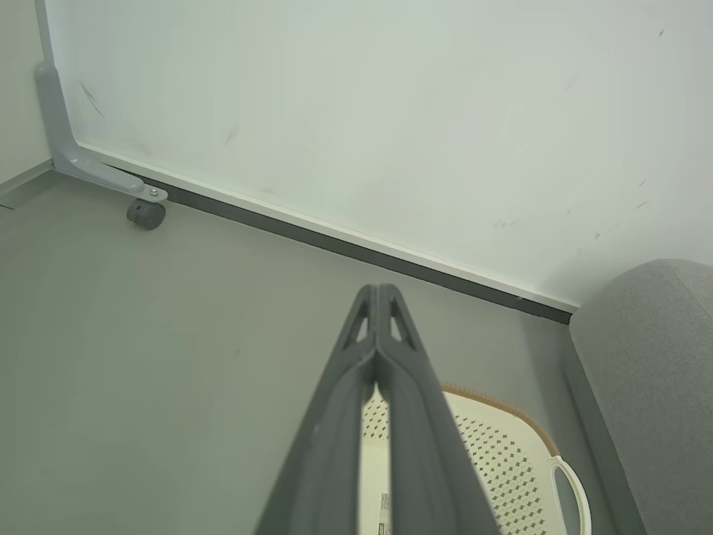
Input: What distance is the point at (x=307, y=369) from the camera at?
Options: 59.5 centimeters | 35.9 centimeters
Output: 59.5 centimeters
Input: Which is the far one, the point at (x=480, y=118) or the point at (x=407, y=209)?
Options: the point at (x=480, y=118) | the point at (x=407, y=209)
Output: the point at (x=407, y=209)
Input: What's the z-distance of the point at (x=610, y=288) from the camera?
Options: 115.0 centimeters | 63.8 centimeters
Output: 63.8 centimeters
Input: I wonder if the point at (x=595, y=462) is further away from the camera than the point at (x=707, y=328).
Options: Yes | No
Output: Yes
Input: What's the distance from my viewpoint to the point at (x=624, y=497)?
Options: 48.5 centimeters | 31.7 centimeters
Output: 48.5 centimeters
